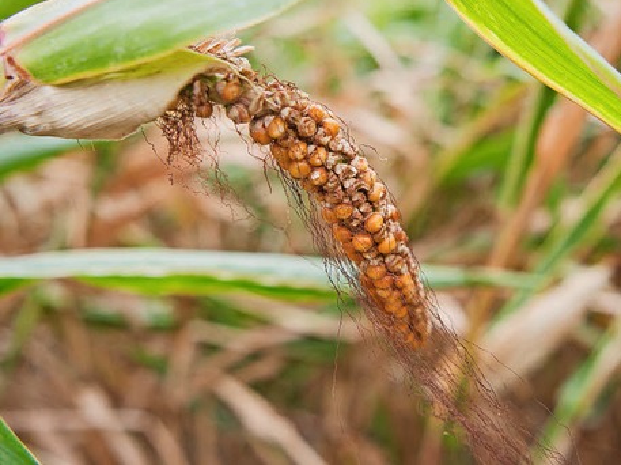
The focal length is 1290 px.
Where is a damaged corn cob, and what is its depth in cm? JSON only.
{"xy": [324, 180], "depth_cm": 46.5}
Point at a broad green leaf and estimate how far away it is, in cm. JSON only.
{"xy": [604, 98], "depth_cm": 48.0}
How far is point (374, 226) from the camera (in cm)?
47.3
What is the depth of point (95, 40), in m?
0.418
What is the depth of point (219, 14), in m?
0.419
